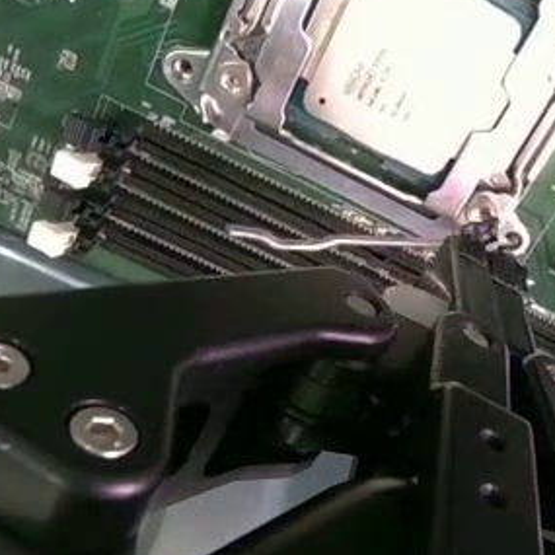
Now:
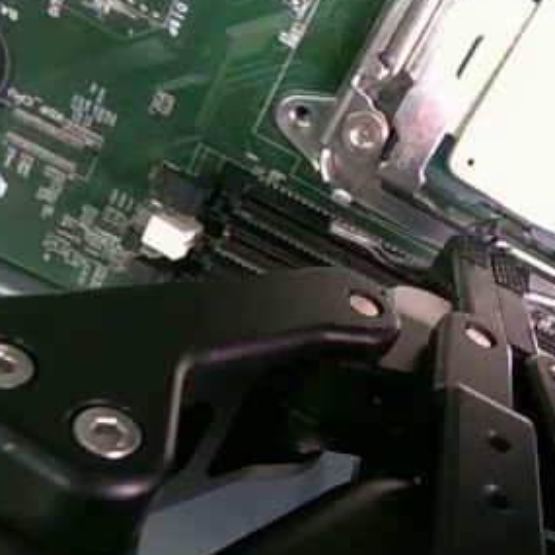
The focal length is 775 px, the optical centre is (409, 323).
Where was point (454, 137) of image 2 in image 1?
[306, 80]
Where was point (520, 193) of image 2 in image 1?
[367, 127]
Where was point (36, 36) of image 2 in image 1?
out of view
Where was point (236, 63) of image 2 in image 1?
[125, 24]
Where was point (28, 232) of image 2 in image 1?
out of view
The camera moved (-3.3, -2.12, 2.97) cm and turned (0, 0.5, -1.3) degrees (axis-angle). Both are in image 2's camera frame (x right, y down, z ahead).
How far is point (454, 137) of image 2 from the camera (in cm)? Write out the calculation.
In image 1: (306, 80)
Lens distortion: small
With the camera's turn undone = (306, 80) rotated by (0, -0.5, 1.3) degrees = (305, 77)
Disparity in x = 305 − 454 = -149 px
Pixels from centre = 305 − 409 = -104 px
Depth = (focal length × move right − pixels from centre × move ahead) ÷ disparity = (775 × (-3.3) − (-104) × 2.97) ÷ (-149) = (-2557.5 − (-308.88)) ÷ (-149) = -2248.62 ÷ (-149) = 15.1 cm
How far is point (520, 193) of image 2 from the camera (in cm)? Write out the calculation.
In image 1: (367, 127)
Lens distortion: small
With the camera's turn undone = (367, 127) rotated by (0, -0.5, 1.3) degrees = (365, 126)
Disparity in x = 365 − 520 = -155 px
Pixels from centre = 365 − 409 = -44 px
Depth = (focal length × move right − pixels from centre × move ahead) ÷ disparity = (775 × (-3.3) − (-44) × 2.97) ÷ (-155) = (-2557.5 − (-130.68)) ÷ (-155) = -2426.82 ÷ (-155) = 15.7 cm
